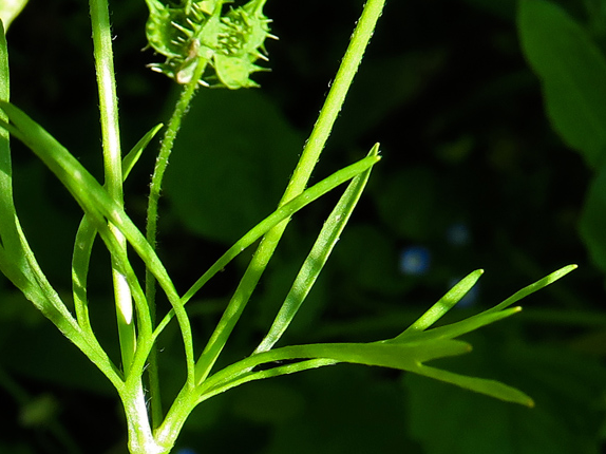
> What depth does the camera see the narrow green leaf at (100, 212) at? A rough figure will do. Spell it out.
five inches
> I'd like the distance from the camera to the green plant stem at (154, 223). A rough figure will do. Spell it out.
five inches
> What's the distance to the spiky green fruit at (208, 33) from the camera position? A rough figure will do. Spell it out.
five inches
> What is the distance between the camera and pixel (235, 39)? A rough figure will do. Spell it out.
five inches
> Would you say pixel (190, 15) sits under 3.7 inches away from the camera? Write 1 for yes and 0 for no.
0
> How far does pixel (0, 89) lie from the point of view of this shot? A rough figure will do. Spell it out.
five inches
